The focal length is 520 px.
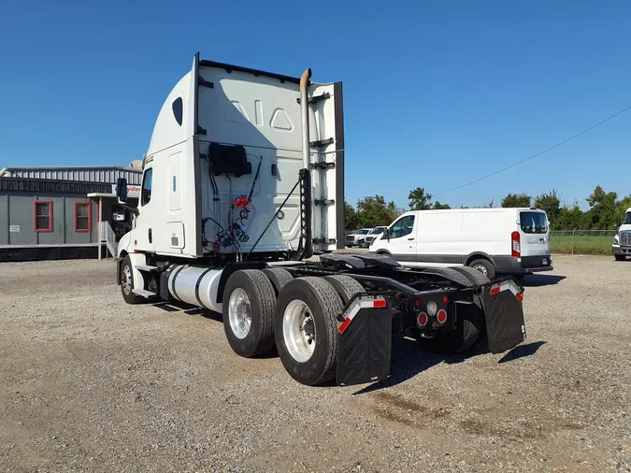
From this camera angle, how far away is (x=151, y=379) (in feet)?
17.7

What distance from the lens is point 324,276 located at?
573 cm

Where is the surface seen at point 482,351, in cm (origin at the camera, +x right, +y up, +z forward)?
(208, -143, 641)

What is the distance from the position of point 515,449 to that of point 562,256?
25807 mm

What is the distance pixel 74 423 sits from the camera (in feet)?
13.9

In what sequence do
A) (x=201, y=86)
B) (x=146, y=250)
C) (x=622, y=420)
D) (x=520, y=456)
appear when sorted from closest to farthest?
(x=520, y=456) → (x=622, y=420) → (x=201, y=86) → (x=146, y=250)

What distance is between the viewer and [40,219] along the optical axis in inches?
920

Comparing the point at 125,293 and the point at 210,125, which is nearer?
the point at 210,125

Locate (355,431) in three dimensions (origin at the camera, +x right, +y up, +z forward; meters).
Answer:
(0.31, -1.52, 4.02)

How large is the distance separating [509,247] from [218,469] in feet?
36.4

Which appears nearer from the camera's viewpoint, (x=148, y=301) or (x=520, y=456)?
(x=520, y=456)

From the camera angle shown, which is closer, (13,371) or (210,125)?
(13,371)

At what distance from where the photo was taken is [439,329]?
5.36m

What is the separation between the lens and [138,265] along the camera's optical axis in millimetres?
10125

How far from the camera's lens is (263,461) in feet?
11.6

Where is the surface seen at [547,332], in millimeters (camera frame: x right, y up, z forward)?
(3426, -1416, 7641)

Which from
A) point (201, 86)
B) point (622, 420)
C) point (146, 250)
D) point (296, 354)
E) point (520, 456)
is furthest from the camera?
point (146, 250)

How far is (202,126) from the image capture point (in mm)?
7762

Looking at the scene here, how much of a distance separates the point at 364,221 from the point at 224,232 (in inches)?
1967

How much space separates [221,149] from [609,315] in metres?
7.21

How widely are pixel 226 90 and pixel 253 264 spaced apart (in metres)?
2.76

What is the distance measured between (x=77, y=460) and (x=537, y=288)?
475 inches

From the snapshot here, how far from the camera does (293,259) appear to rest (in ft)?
27.7
